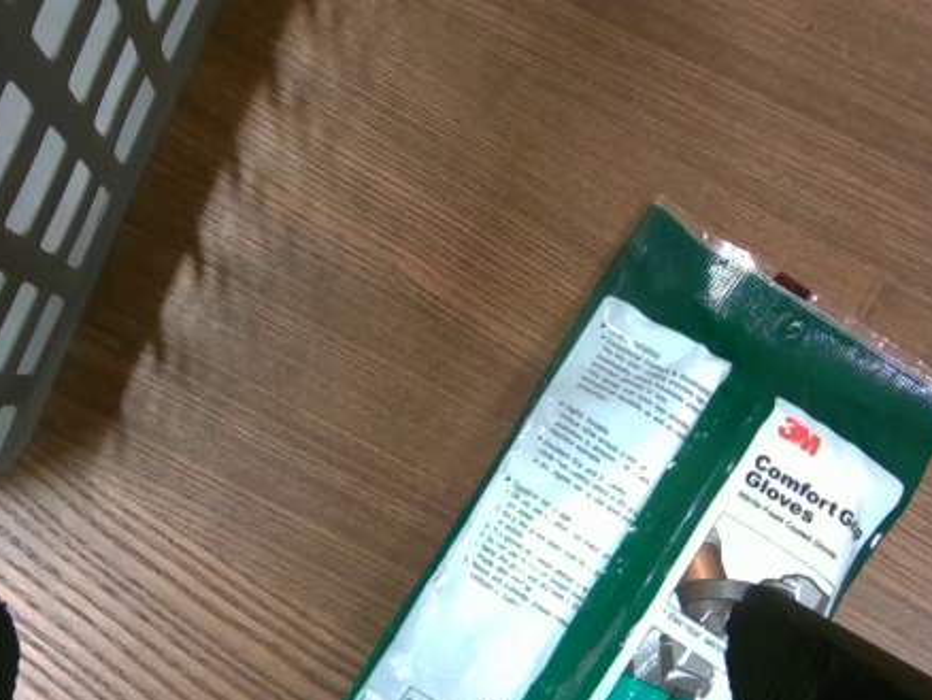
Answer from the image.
Operator: Is the gripper to the left of the pack in the image?
Robot: Yes.
Operator: Forward gap along the tool axis between gripper tips and the pack?
Robot: Approximately 13.5 cm.
